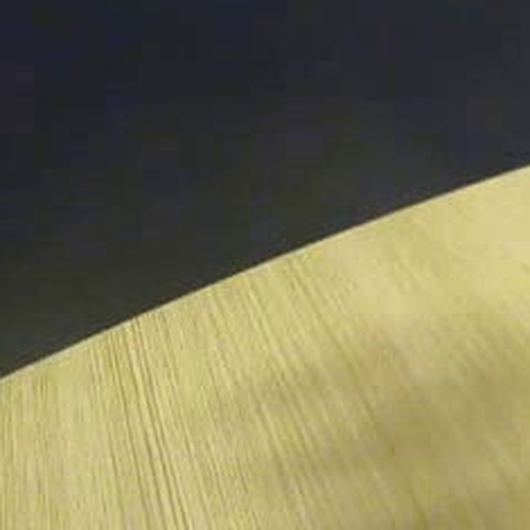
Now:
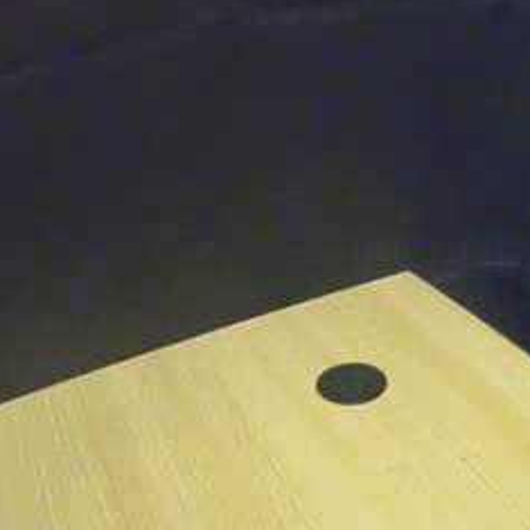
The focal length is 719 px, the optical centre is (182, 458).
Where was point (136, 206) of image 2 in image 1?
out of view
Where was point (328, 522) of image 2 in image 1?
out of view
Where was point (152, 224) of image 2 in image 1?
[404, 24]
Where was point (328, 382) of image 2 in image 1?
out of view
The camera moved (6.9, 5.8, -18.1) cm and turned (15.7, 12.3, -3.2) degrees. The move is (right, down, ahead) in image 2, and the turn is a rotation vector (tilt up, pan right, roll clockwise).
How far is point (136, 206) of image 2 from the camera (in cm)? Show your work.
In image 1: out of view, so can't triangulate
Depth by eye ≈ 48.5 cm
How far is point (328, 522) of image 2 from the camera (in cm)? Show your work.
In image 1: out of view, so can't triangulate
Depth by eye ≈ 41.2 cm
